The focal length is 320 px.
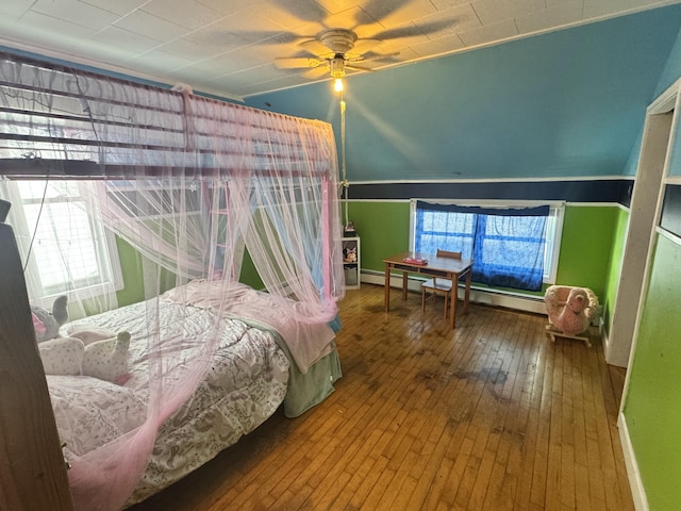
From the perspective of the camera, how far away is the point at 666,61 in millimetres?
2277

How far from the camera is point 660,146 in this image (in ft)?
8.52

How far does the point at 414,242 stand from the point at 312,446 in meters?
3.40

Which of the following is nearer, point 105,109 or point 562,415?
point 105,109

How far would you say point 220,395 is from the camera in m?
1.95

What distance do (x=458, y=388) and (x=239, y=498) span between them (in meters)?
1.83

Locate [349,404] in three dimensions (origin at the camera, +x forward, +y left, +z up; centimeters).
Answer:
(257, -7, -118)

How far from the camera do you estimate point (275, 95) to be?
355 centimetres

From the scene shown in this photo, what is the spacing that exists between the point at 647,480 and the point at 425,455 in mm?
1116

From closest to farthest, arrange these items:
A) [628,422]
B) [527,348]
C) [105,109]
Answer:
[105,109] < [628,422] < [527,348]

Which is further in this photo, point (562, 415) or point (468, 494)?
point (562, 415)

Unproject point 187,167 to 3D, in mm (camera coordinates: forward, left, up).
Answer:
(1597, 750, 431)

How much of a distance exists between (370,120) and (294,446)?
331 centimetres

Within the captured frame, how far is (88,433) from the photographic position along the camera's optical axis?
1419mm

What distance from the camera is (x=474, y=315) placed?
4195 millimetres

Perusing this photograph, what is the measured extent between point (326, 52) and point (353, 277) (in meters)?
3.46

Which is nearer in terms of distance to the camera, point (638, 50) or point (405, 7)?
point (405, 7)

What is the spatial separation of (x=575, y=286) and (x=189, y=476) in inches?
167

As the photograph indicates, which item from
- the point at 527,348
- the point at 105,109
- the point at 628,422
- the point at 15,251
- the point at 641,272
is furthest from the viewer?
the point at 527,348

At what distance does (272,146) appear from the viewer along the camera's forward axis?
6.77ft

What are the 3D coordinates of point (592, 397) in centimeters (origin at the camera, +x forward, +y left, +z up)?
(260, -201, -114)

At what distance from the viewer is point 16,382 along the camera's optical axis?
2.03ft

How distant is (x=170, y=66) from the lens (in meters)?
2.65
